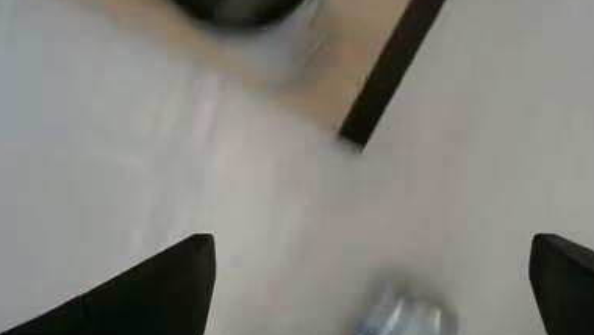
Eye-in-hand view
Prompt: Distance from the point at [189, 165] to the point at [11, 115]? (in centimeters) Roughly is fine. Leave out the unit.
Response: 14

Prompt: distance from camera to the point at [404, 85]? (in centimeters) Roughly is fine. Leave out the unit.
Response: 35

Prompt: Pick the nearer of the point at [202, 243] and the point at [11, 115].
Response: point at [202, 243]

Prompt: Depth of the point at [78, 72] from the viewer? (in centimeters) Roughly is fine. Leave out the unit.
Response: 37

Prompt: Where along the depth axis is the point at [471, 68], counting from the camera? (in centimeters) Roughly is fine. Leave out the unit.
Response: 35

Prompt: What's the distance between the point at [471, 68] and the point at [404, 85]? (in centimeters) Roughly is fine. Leave out the unit.
Response: 5

